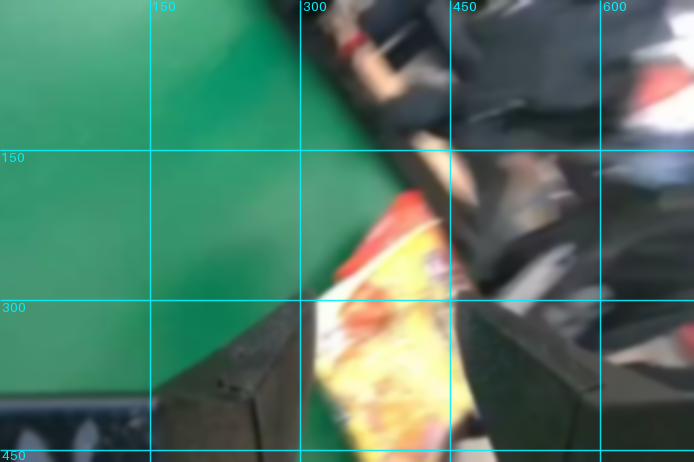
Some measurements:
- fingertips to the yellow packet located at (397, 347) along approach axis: 10 cm
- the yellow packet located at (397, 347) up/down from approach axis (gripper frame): down: 8 cm
